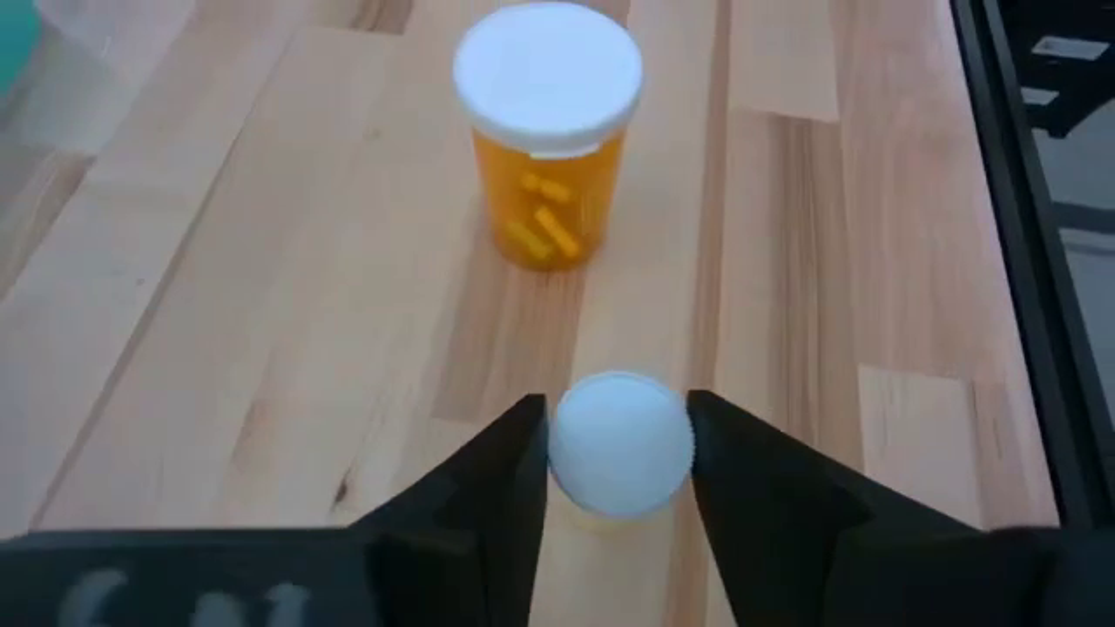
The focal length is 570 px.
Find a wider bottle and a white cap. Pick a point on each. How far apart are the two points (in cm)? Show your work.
Wider bottle: at (547, 129), depth ≈ 12.7 cm
White cap: at (621, 443), depth ≈ 10.5 cm
Gap across the image ≈ 6.7 cm
Depth gap = 12.7 − 10.5 = 2.2 cm
Total distance = √(gap across the image² + depth gap²) = √(6.7² + 2.2²) = 7.1 cm
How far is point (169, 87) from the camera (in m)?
0.216
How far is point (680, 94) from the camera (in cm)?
22.6
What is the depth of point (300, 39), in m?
0.231
